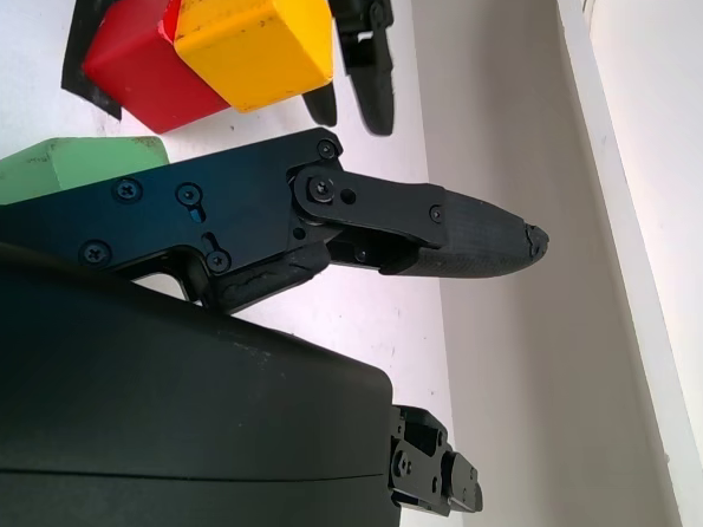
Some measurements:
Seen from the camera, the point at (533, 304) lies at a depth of 70.4 cm.
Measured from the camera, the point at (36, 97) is 18.5 cm away.
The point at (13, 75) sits 17.8 cm from the camera.
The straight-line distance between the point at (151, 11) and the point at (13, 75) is 6.0 cm.
